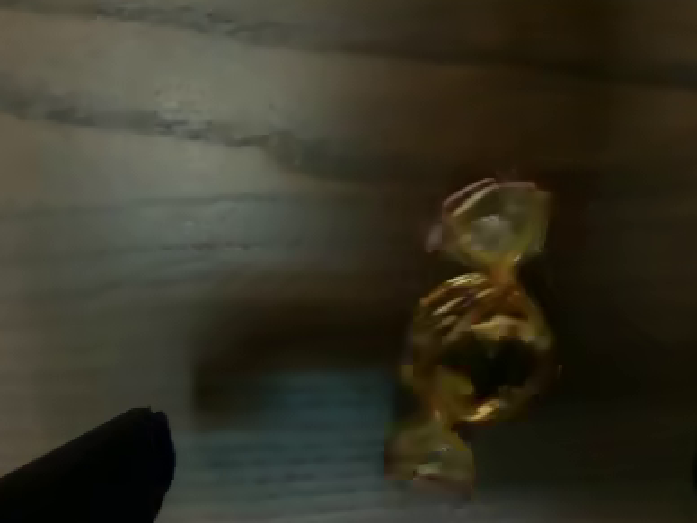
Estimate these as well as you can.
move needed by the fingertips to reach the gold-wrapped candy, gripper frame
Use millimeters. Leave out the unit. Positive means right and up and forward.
[7, 9, 3]
